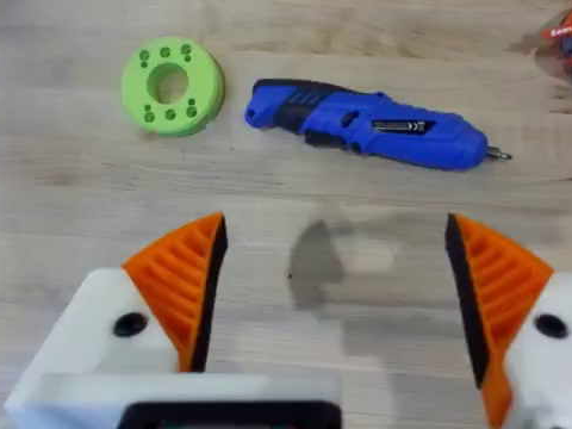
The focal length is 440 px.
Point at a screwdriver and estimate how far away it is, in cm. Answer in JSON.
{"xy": [365, 125], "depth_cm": 35.2}
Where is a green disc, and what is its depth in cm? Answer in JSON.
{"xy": [172, 82], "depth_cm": 40.4}
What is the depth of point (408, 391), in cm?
37.7
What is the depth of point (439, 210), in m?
0.386
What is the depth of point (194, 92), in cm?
38.3
